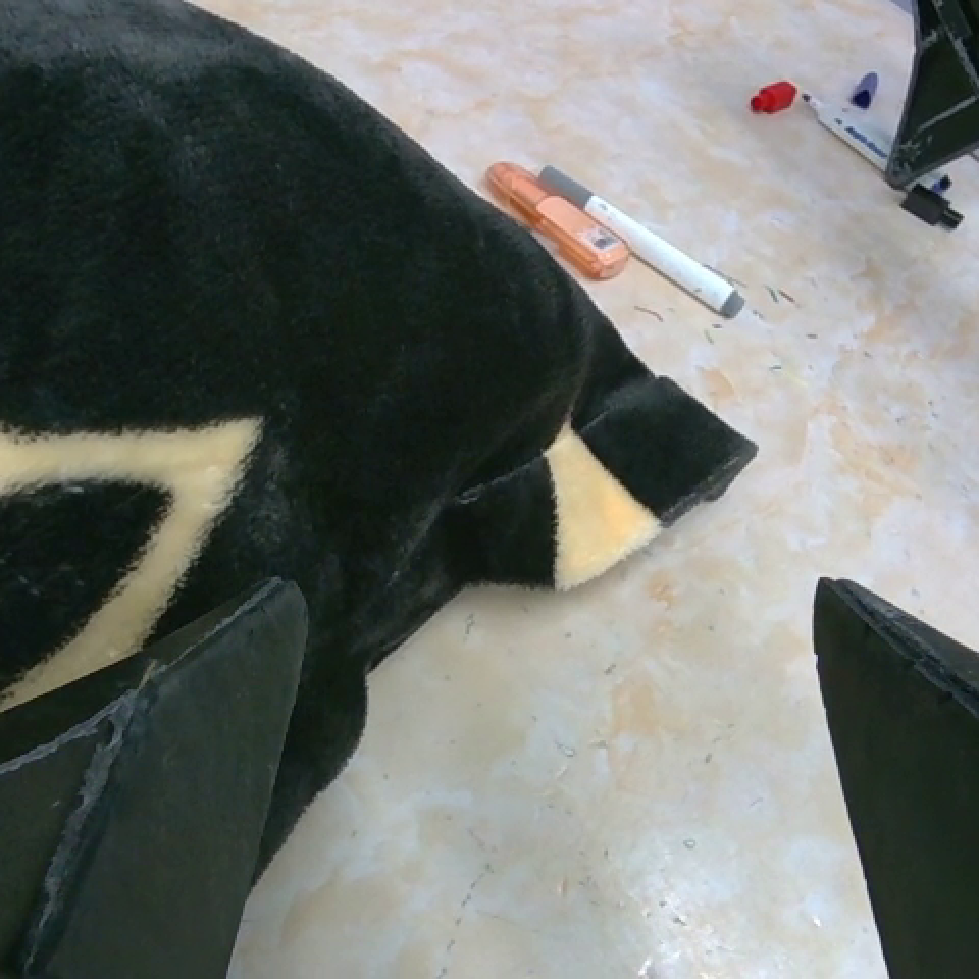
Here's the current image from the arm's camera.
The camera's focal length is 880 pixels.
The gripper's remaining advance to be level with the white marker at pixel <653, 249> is 27.9 cm.
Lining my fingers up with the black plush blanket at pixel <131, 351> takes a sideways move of 6.5 cm to the left.
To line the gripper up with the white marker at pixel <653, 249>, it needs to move 4.6 cm to the right.
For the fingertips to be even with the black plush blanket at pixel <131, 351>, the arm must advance 2.1 cm.
